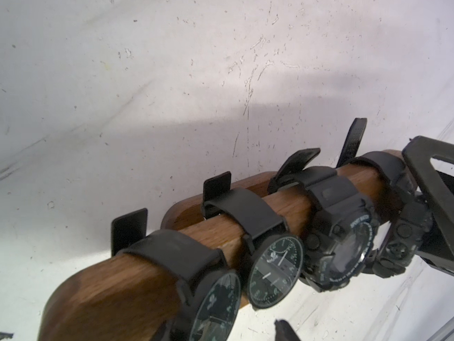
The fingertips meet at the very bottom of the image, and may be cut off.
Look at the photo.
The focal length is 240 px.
does the gripper's pointing line pass within 1 cm of the black watch at column 272, row 265
True or false? Answer: False
What's the left/right, up/down, in/out move that gets the jaws onto the brown wooden stand at column 106, row 310? Answer: Left by 4.5 cm, up by 1.4 cm and back by 0.1 cm
Is the black watch at column 272, row 265 still farther away than 4 cm along the line the tool tip is pointing? True or false? Answer: False
